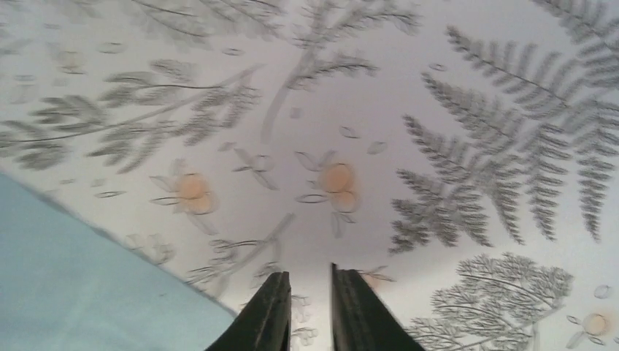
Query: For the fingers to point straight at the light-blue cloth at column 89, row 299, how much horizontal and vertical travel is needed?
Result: Left 3.6 in and down 1.1 in.
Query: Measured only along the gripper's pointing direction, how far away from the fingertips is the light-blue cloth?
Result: 0.7 in.
